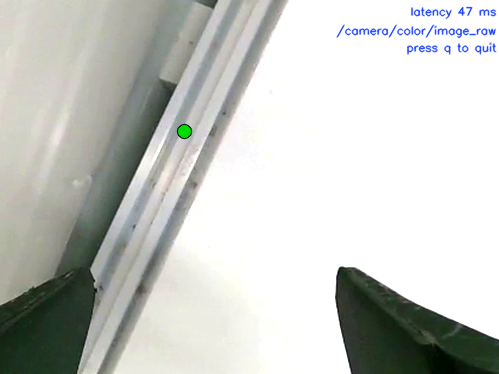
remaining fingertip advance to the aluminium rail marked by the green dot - 7 inches
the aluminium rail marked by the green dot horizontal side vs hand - left
